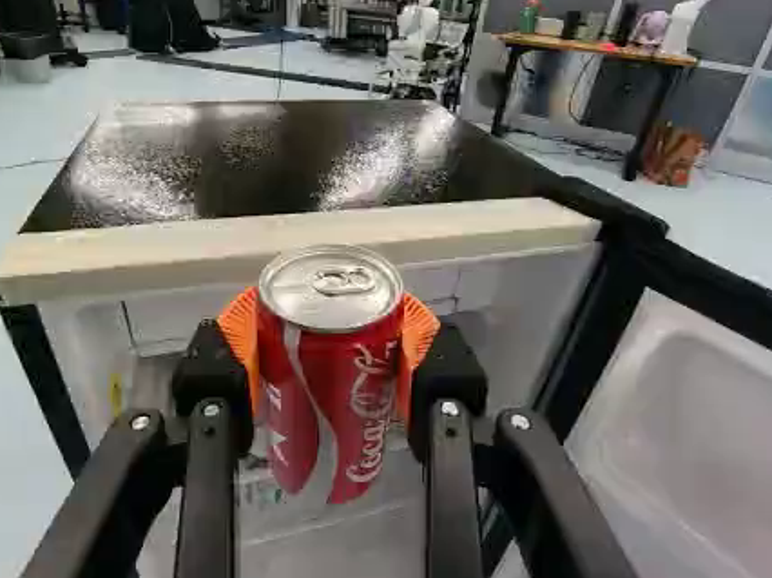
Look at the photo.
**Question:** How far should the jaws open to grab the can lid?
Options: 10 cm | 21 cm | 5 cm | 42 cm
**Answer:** 5 cm

